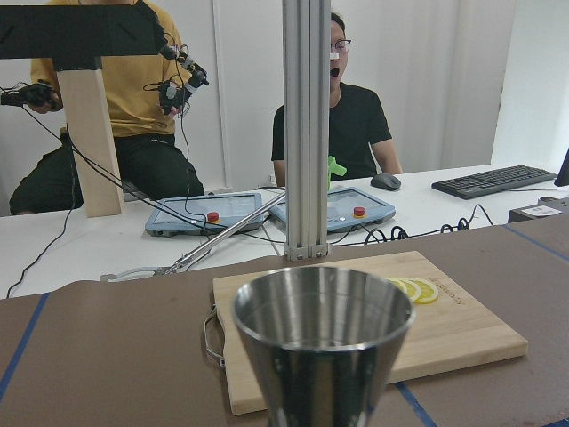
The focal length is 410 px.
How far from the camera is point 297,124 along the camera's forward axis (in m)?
0.592

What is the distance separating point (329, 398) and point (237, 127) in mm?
2492

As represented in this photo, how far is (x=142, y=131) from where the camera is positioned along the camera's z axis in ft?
5.127

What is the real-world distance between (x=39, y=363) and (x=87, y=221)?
74.0 cm

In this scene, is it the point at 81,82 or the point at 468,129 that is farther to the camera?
the point at 468,129

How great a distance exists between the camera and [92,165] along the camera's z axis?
1.093 m

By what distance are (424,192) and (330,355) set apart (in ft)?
4.222

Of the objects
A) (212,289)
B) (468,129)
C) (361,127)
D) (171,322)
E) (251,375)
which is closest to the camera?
(251,375)

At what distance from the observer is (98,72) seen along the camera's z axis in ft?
3.519

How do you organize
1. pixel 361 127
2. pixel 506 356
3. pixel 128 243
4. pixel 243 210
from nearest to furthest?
pixel 506 356, pixel 128 243, pixel 243 210, pixel 361 127

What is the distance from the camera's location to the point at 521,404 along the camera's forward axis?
1.304 ft

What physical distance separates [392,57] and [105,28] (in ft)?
6.803

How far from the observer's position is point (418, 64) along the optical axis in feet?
8.843

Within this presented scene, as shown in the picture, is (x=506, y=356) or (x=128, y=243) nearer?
(x=506, y=356)

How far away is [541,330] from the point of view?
0.501m

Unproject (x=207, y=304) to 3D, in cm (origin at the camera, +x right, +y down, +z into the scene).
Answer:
(-10.6, 12.2, 56.7)

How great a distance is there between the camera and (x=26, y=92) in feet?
4.563

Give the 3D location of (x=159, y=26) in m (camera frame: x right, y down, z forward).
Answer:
(-0.327, -0.494, 1.076)

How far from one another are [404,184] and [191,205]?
70.3cm

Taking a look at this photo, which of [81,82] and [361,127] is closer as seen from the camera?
[81,82]

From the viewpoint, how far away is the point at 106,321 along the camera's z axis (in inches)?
21.18

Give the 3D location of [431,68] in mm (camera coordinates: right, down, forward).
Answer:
(914, -916, 2576)

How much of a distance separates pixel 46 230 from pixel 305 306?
1144 millimetres
